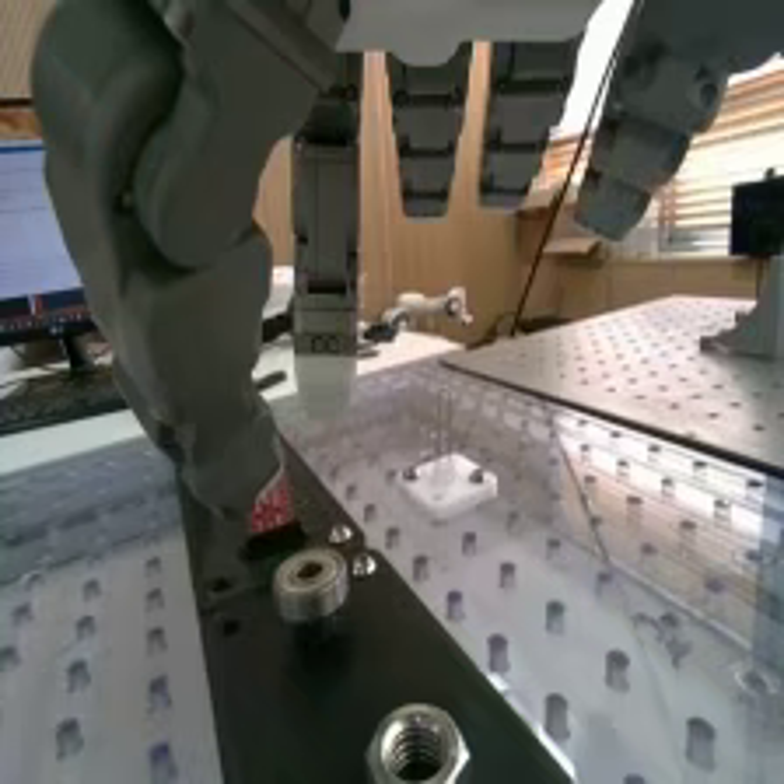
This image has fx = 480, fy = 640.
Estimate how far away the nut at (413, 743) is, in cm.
9.5
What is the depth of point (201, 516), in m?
0.24
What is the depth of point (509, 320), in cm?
330.5
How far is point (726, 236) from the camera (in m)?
2.41
